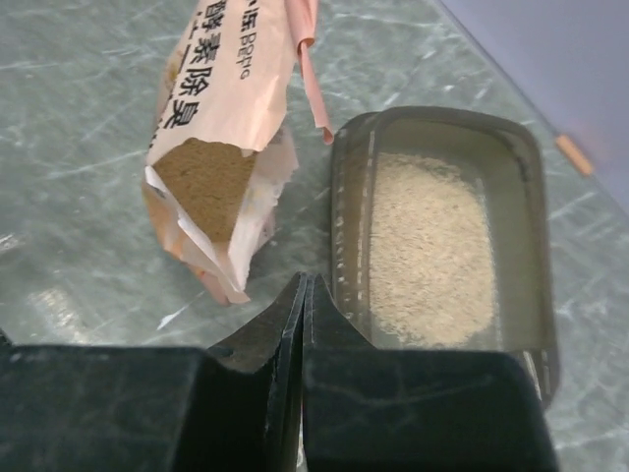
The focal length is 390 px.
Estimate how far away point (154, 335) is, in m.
0.394
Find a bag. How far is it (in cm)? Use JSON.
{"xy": [217, 63], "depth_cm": 24.9}
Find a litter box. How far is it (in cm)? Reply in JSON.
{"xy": [494, 151], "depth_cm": 49.2}
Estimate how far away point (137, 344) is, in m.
0.388
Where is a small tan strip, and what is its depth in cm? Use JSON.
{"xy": [564, 143], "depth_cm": 61.5}
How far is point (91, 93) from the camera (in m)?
0.432
